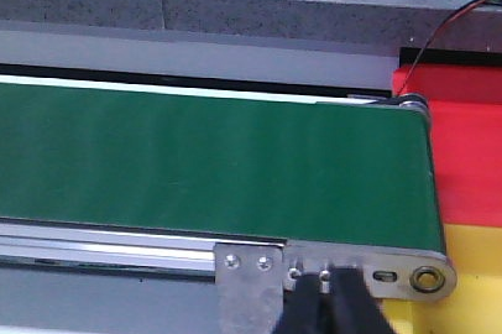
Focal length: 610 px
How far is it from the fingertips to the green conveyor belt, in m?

0.231 m

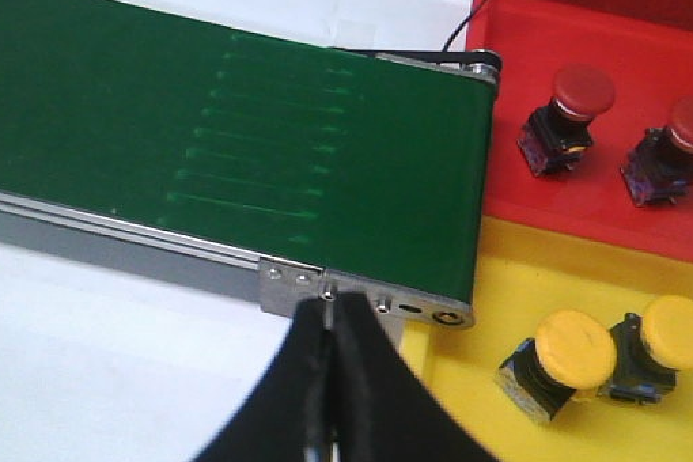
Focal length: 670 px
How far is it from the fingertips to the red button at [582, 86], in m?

0.339 m

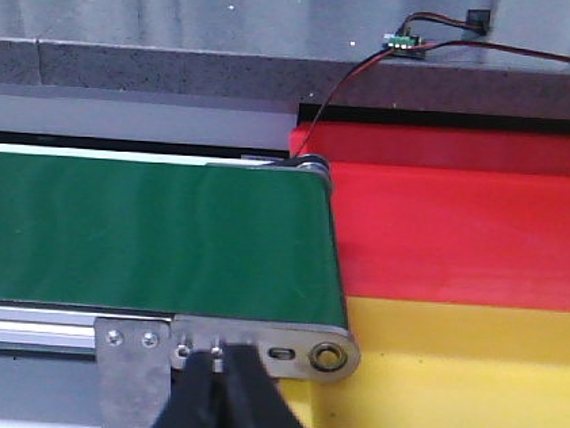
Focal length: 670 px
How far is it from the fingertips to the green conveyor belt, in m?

0.230 m

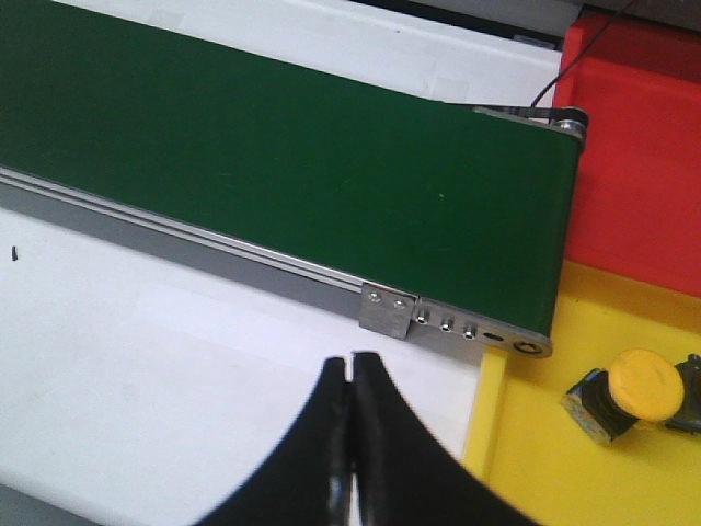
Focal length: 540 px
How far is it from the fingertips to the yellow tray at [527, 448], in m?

0.269 m

